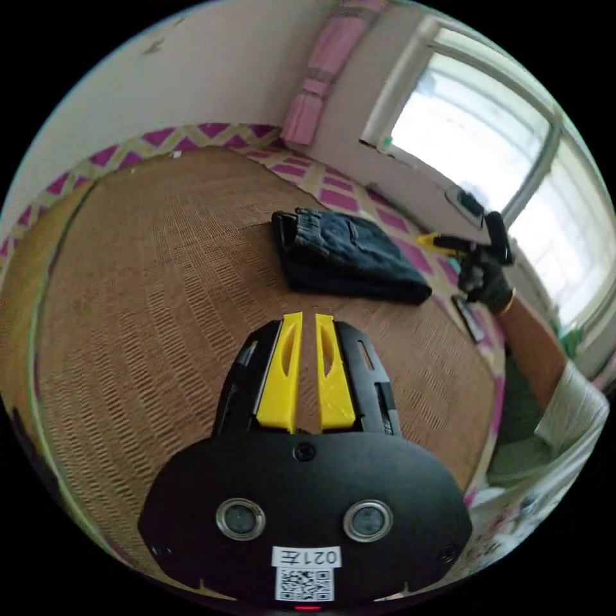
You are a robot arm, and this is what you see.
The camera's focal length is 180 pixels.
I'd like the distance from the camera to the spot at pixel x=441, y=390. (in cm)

Roughly 30.1 cm.

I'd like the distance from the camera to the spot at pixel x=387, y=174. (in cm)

Roughly 87.4 cm.

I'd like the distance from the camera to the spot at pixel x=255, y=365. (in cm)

Roughly 8.3 cm.

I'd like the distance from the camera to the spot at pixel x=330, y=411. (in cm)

Roughly 6.5 cm.

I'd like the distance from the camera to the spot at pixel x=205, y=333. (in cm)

Roughly 24.9 cm.

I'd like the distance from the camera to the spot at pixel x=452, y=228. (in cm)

Roughly 77.2 cm.

